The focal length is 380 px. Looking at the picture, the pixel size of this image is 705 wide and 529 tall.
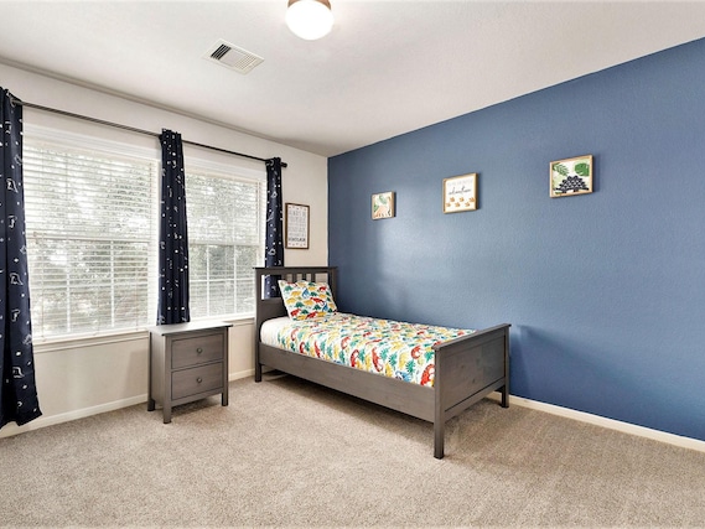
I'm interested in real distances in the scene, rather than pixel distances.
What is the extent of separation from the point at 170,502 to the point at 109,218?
6.96ft

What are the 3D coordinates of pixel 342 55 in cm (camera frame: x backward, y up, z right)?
(-239, 131, -6)

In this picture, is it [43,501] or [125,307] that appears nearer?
[43,501]

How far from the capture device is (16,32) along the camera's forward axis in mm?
2143

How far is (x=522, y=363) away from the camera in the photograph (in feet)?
10.1

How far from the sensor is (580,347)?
2783 mm

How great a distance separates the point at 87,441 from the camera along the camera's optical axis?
240cm

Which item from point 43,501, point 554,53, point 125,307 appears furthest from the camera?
point 125,307

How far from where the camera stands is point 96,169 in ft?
9.38

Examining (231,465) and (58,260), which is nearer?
(231,465)

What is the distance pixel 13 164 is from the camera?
7.90ft

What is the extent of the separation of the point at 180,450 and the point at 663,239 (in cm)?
327

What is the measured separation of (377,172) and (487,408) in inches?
98.8

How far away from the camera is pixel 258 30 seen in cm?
213

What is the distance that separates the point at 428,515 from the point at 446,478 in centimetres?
34

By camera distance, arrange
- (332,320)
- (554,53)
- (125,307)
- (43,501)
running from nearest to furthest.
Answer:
(43,501)
(554,53)
(125,307)
(332,320)

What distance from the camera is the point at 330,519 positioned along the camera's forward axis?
5.56 ft

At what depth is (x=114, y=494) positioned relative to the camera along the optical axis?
1.85m

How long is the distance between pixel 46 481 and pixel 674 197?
393 cm

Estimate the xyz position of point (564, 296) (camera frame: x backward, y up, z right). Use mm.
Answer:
(-2846, -235, 1554)

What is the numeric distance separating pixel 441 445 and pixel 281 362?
5.54 ft

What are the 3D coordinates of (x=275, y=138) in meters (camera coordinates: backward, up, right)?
(-3.99, 1.32, -0.81)

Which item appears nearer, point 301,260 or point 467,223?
point 467,223
